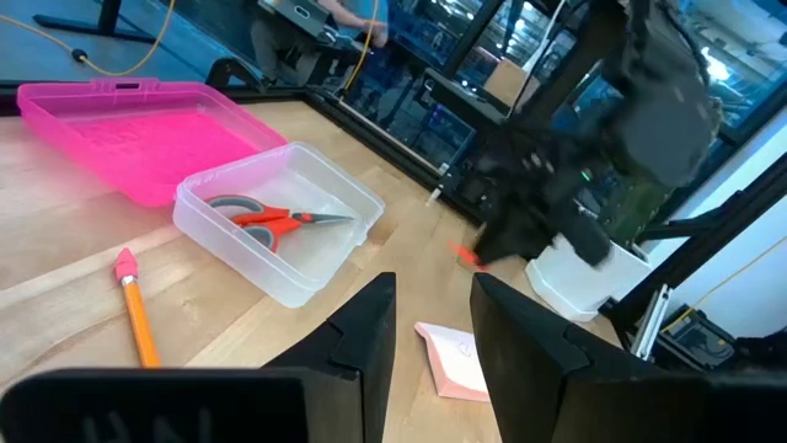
**Question:** Sorting the red-handled scissors at (266, 222) and the orange pencil at (127, 262) by pixel x in ascending order, which comes first, the orange pencil at (127, 262) or the red-handled scissors at (266, 222)? Format: JSON
**Answer:** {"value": "the orange pencil"}

**Question:** In the camera's image, would moving the orange pencil at (127, 262) straight to the left head it toward the red-handled scissors at (266, 222)? Format: JSON
**Answer:** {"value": "no"}

